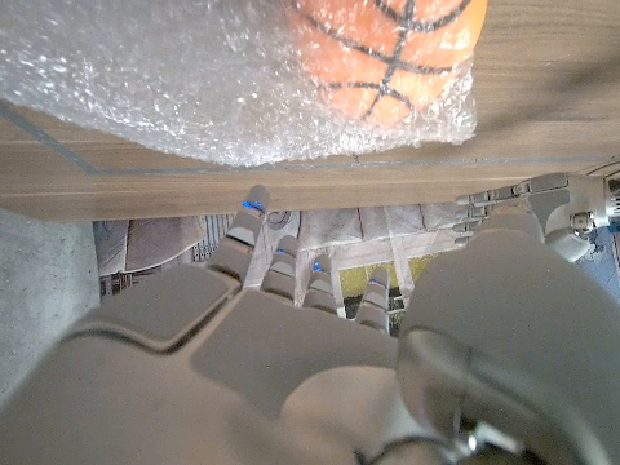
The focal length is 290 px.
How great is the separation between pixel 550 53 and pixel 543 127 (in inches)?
7.67

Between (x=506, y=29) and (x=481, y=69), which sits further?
(x=481, y=69)

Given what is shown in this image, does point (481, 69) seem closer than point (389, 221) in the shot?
Yes

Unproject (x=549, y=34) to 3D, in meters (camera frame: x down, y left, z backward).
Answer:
(-0.184, -0.242, -0.272)

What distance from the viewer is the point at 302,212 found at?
79.1cm

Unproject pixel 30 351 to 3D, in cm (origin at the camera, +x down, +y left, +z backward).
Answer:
(21.2, 52.8, -59.6)

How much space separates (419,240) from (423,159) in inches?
11.80

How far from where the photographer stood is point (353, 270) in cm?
75.5

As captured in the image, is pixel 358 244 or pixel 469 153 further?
pixel 358 244

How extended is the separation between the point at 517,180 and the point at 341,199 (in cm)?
45.3

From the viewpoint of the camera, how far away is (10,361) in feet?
1.85

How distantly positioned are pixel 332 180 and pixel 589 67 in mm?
403

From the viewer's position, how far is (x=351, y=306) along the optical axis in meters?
0.73

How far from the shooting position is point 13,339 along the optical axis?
1.885 feet

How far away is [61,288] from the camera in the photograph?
26.52 inches

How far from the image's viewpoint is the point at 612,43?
0.943 ft

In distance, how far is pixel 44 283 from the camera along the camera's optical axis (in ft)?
2.10

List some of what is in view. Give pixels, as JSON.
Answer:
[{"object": "bubble wrap", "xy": [151, 78]}]
